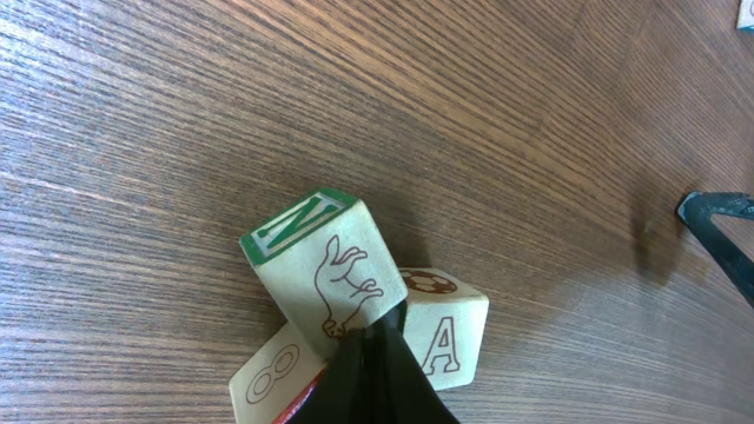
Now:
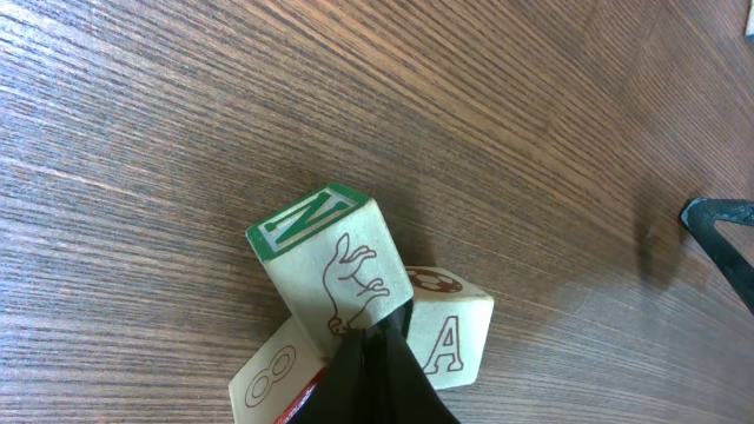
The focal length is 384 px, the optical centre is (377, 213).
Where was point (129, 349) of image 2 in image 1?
[125, 357]
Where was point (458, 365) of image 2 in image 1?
[455, 366]
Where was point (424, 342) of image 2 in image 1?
[420, 343]
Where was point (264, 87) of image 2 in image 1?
[254, 94]
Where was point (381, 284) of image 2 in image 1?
[373, 284]
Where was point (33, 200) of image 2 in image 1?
[25, 212]
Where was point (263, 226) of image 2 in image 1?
[256, 233]
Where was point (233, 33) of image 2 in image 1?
[221, 41]
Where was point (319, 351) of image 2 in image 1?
[315, 354]
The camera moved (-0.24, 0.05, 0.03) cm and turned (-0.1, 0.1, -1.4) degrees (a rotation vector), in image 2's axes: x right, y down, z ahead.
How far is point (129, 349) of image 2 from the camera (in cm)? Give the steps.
Same point in image 1: (125, 357)
Lens distortion: small
Corrected for the turn = (125, 357) rotated by (0.1, -0.1, 1.4) degrees = (121, 350)
Parallax in x = 121 - 129 = -8 px, too small to triangulate
Depth ~ 10.0 cm
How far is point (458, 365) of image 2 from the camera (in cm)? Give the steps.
Same point in image 1: (455, 366)
Lens distortion: small
Corrected for the turn = (455, 366) rotated by (0.1, -0.1, 1.4) degrees = (450, 367)
Parallax in x = 450 - 458 = -8 px, too small to triangulate
Depth ~ 11.4 cm
